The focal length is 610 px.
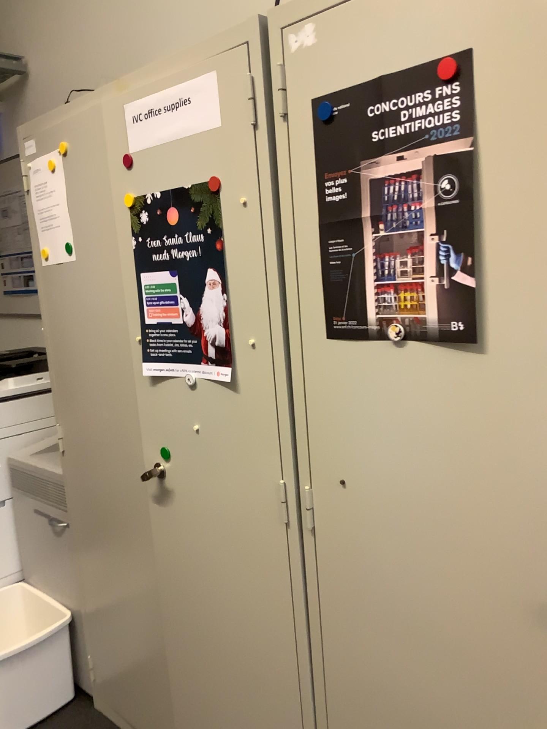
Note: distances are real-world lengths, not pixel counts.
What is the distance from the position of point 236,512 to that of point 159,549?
1.15 ft

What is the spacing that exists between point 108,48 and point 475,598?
2223mm

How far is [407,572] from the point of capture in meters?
1.08

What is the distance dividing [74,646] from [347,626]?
4.35ft

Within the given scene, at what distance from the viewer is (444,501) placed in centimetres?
100

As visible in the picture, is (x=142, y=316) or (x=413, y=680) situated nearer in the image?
(x=413, y=680)

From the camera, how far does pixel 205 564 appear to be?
148cm

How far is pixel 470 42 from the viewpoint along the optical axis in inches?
33.5

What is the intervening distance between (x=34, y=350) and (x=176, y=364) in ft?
5.00

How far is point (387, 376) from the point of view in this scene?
1041mm

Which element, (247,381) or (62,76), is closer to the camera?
(247,381)

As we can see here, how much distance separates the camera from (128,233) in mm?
1465

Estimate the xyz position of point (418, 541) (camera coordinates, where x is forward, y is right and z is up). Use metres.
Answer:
(1.05, 0.25, -0.32)

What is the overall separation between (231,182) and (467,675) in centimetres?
100

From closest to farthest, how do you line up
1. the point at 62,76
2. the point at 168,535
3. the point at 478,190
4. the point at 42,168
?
the point at 478,190, the point at 168,535, the point at 42,168, the point at 62,76

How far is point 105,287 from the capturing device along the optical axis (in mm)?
1565

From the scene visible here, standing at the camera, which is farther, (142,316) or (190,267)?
(142,316)

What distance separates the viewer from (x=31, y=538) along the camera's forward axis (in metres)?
2.23

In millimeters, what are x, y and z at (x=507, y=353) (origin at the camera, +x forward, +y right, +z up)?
(890, 345, 5)

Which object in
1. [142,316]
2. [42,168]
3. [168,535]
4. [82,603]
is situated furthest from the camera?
[82,603]

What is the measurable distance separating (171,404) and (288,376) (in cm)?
38

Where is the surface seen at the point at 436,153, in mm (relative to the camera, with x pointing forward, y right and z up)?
(904, 244, 303)

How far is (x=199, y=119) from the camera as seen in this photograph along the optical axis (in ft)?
4.06
